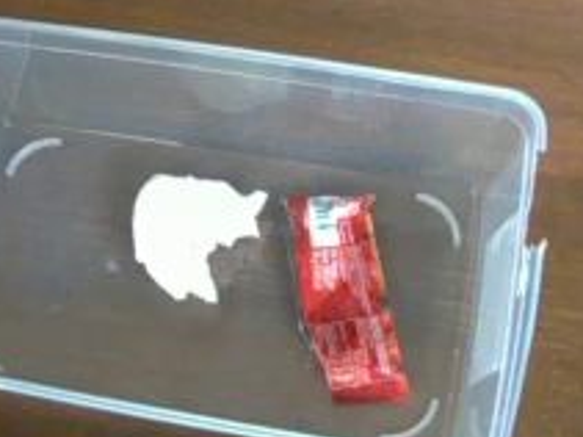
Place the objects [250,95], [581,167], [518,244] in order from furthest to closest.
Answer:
[581,167] > [250,95] > [518,244]

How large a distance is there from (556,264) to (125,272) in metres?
0.248

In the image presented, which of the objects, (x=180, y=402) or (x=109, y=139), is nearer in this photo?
(x=180, y=402)

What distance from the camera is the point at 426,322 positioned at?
0.508 meters

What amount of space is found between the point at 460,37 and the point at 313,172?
5.17 inches

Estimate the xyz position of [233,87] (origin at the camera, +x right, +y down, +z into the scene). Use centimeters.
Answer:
(-3.1, -6.8, 48.2)

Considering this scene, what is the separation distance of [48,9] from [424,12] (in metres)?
0.241

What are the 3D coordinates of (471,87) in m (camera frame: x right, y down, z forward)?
(0.086, -0.062, 0.446)

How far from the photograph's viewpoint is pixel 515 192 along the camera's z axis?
0.455m

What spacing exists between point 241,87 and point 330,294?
0.122 meters

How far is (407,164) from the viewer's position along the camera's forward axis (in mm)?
526

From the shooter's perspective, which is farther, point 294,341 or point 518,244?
point 294,341

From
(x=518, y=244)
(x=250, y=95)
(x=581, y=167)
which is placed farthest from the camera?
(x=581, y=167)

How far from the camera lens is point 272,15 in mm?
587

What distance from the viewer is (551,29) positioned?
0.579 metres

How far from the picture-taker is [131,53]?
47.1 centimetres

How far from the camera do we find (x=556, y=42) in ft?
1.889

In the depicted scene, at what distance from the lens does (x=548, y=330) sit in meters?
0.508

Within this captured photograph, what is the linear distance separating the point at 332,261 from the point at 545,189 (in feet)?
0.447

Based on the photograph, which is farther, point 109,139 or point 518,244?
point 109,139

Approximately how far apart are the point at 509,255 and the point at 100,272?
23.1 centimetres

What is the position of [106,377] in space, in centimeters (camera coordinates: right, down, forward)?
(-10.5, 9.0, 49.8)

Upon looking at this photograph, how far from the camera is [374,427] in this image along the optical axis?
1.596 feet
